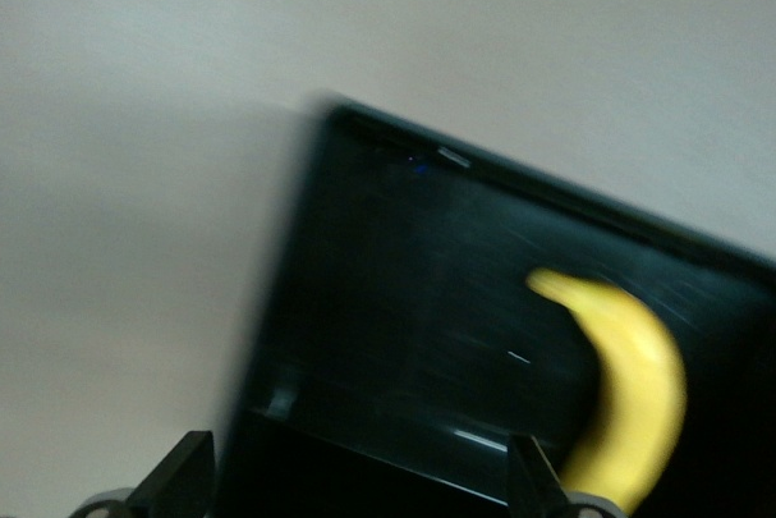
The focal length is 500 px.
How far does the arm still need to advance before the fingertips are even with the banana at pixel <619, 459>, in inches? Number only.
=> 5.5
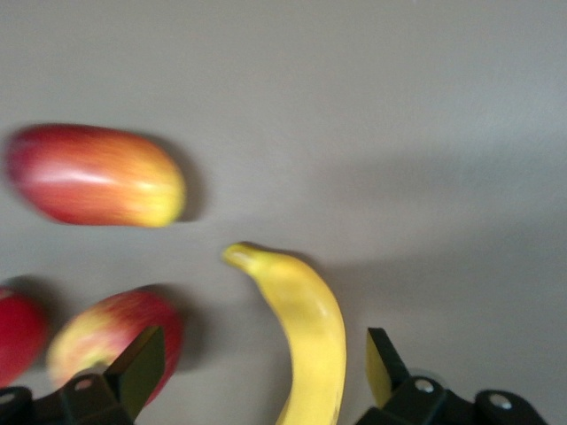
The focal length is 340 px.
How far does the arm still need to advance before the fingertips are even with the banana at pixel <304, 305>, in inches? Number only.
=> 2.0
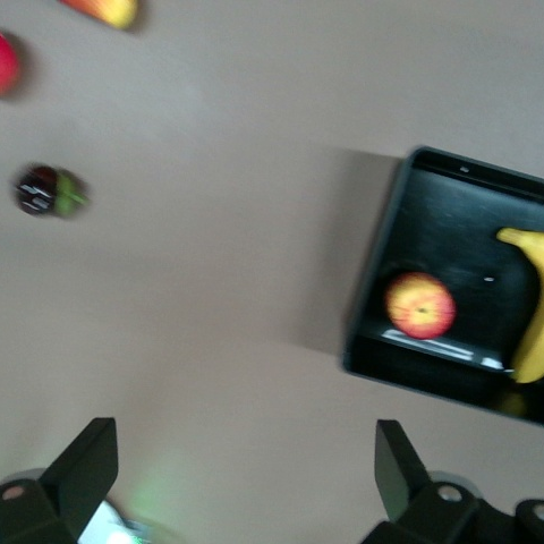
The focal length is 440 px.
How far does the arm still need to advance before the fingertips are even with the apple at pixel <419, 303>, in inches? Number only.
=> 12.3
